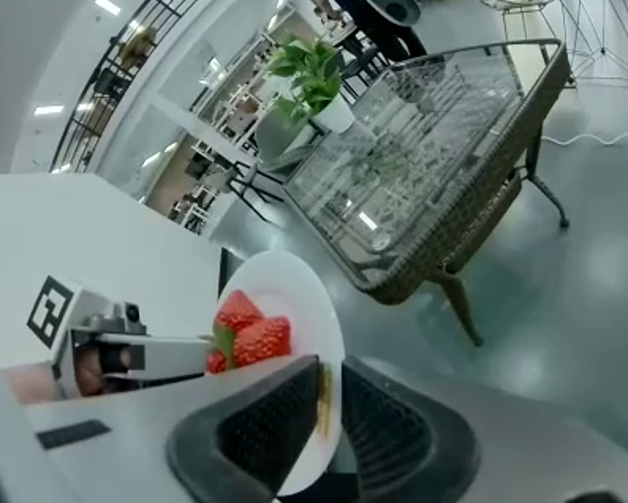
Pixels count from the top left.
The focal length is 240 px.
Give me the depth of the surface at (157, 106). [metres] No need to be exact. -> 3.53 meters
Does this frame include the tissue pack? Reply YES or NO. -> NO
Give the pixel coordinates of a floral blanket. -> not in this picture
